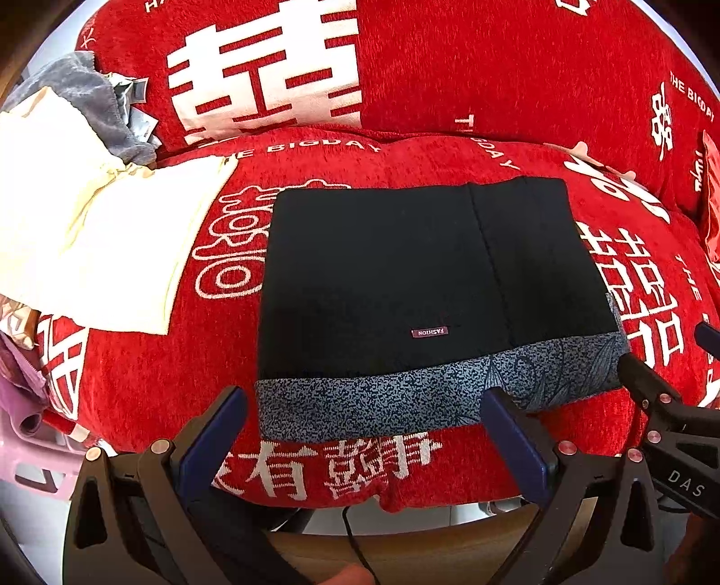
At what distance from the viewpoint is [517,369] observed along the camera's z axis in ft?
0.463

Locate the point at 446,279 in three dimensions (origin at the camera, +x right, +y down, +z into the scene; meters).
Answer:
(0.056, -0.017, 0.176)

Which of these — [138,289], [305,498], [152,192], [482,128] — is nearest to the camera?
[305,498]

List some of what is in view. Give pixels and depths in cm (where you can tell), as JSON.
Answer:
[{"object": "black pants", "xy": [405, 270], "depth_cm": 18.2}, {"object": "blue-grey patterned band", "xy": [383, 405]}, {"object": "cream cloth", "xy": [90, 243]}, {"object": "small label", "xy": [430, 332], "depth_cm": 16.1}, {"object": "grey towel", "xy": [86, 90]}]

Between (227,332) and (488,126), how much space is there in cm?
49.8

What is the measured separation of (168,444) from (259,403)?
0.096m

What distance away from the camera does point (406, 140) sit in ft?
1.407

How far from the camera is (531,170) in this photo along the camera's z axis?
1.115ft

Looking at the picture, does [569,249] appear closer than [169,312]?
Yes

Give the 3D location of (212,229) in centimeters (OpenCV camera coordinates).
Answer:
(-16.6, -8.5, 26.9)

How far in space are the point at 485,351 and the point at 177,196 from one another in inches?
15.59

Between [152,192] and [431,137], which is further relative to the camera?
[431,137]

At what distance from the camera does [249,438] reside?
191mm

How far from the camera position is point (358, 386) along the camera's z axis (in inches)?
5.70

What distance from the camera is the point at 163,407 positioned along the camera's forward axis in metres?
0.190

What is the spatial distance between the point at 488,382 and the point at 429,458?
0.095 metres

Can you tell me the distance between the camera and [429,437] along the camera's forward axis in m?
0.194

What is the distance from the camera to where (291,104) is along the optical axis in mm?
368
